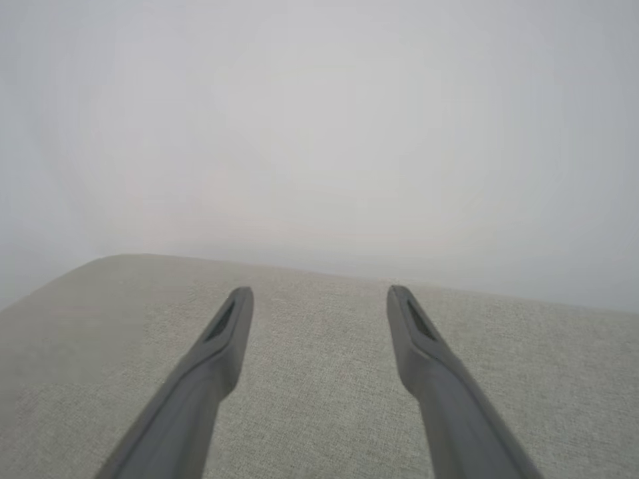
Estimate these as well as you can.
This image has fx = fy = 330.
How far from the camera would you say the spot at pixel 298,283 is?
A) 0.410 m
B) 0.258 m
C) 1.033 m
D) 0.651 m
A) 0.410 m
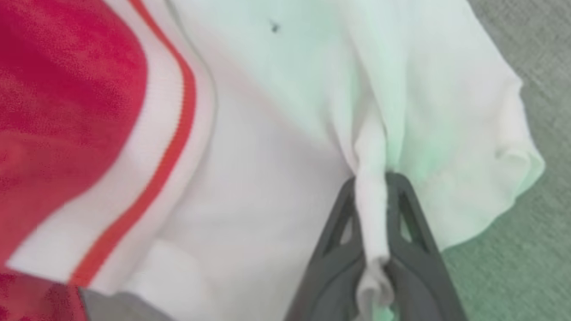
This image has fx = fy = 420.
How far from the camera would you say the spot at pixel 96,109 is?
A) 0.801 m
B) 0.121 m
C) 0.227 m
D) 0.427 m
B) 0.121 m
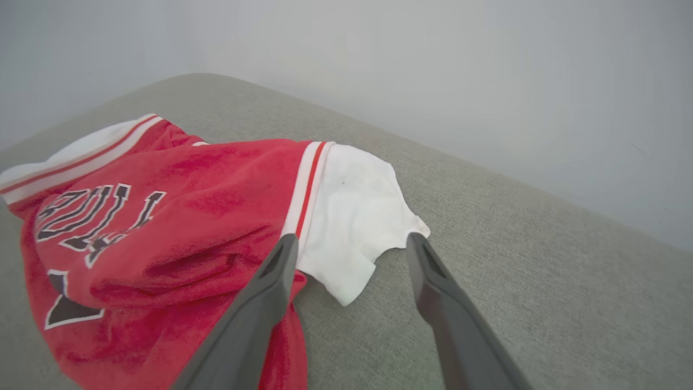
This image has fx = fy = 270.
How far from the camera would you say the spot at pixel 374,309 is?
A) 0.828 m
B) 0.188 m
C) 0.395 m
B) 0.188 m
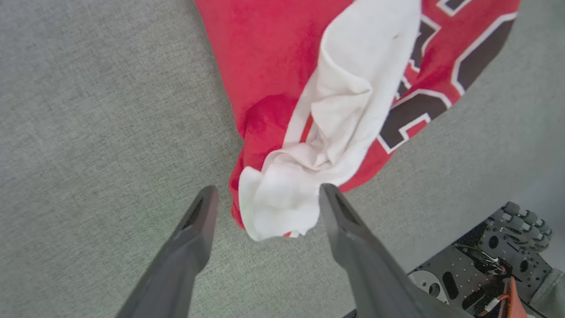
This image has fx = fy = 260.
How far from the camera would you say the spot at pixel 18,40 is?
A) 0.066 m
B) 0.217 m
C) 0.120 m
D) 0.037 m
C) 0.120 m
